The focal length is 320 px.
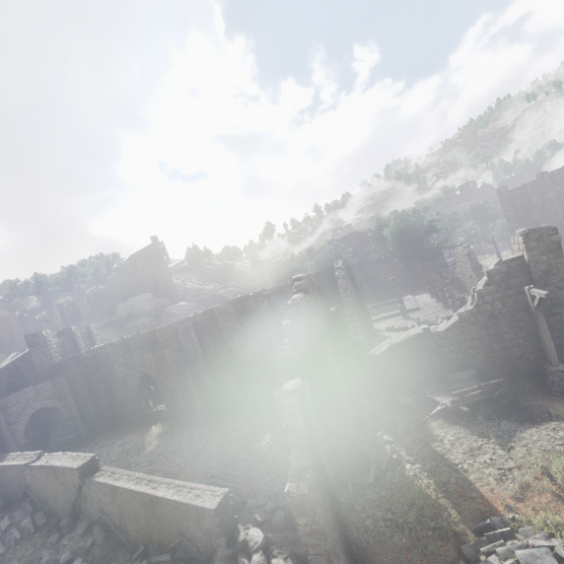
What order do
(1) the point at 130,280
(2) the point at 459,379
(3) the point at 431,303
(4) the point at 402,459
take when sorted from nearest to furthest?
(4) the point at 402,459, (2) the point at 459,379, (3) the point at 431,303, (1) the point at 130,280

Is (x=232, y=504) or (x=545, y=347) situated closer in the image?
(x=232, y=504)

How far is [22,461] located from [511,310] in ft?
82.5

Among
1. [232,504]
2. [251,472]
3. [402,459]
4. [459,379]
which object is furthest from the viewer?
[459,379]

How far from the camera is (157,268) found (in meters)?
57.2

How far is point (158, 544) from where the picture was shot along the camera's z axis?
423 inches

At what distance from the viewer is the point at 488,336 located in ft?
52.5

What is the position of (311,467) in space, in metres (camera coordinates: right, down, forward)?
(0.73, 4.73, 7.84)

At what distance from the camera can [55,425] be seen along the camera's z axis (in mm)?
22063

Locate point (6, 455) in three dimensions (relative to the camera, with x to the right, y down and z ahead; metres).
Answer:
(-15.24, 9.60, 16.53)

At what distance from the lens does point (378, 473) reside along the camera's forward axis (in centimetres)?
1143

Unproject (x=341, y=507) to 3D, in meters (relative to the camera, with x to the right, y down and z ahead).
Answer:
(1.60, 6.08, 8.31)

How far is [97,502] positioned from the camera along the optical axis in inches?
467

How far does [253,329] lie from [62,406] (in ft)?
50.4

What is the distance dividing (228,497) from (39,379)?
21.1 meters

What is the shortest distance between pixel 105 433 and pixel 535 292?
27662 millimetres

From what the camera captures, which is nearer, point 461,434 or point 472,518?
point 472,518

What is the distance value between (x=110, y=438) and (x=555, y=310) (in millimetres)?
27226

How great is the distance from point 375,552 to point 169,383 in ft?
55.4

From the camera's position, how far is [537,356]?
51.0ft

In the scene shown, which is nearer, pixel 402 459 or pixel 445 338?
pixel 402 459

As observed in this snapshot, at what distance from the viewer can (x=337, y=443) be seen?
11.4 metres

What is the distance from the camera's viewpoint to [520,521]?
28.3ft
